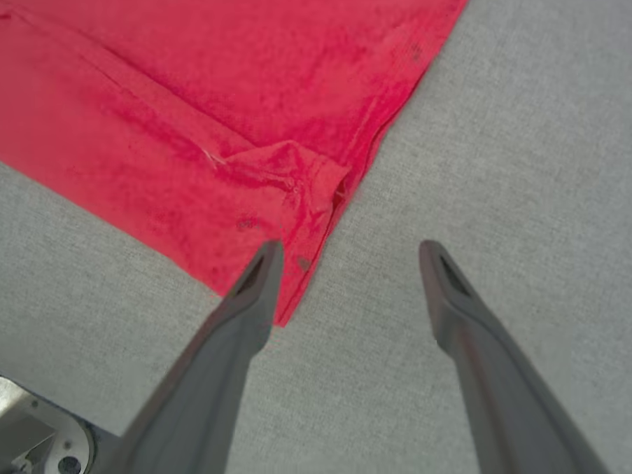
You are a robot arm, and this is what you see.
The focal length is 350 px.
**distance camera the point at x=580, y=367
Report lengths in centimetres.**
18.8

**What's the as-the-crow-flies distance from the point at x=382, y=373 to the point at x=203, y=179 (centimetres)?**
14.9

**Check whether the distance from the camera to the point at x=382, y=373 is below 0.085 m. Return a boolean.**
False

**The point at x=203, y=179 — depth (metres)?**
0.192

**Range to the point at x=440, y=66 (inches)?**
7.6

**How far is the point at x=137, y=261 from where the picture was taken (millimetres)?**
204

